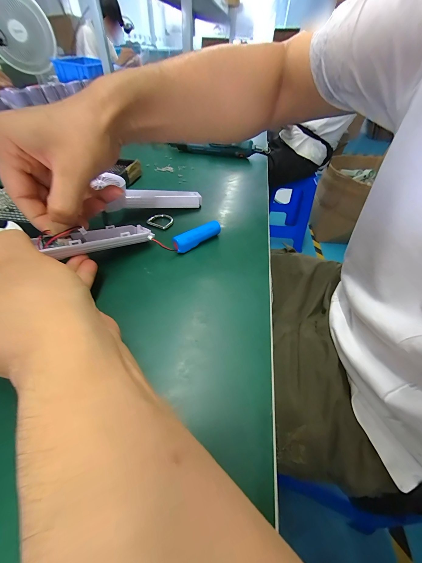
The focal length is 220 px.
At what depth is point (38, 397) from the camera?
8.6 centimetres

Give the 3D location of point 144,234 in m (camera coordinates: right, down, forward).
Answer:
(-0.076, -0.054, 0.255)

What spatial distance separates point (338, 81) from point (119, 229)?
288 mm

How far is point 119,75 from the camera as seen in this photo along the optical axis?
0.645 ft

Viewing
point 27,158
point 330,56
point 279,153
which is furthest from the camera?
point 279,153

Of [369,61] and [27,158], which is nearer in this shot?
[27,158]

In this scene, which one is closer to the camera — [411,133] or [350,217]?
[411,133]

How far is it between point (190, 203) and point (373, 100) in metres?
0.238

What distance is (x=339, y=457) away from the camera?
0.265 m

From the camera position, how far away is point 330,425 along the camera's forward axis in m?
0.267

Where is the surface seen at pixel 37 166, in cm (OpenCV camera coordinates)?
(-14.5, -9.6, 18.5)

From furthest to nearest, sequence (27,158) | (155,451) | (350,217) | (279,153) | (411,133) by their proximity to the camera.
(350,217) → (279,153) → (411,133) → (27,158) → (155,451)

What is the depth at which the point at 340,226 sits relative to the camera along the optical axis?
1514 millimetres

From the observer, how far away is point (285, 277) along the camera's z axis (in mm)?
444

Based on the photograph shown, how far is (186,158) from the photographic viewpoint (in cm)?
47.8

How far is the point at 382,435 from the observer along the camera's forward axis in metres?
0.262

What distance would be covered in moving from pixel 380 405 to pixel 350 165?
6.716 ft

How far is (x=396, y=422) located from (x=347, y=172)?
78.75 inches

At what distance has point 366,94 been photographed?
0.744ft

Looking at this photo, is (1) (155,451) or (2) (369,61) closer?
(1) (155,451)

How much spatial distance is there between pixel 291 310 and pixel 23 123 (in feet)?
1.344

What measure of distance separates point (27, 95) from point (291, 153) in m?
1.108

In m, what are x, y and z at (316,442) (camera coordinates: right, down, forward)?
(0.126, 0.192, 0.265)
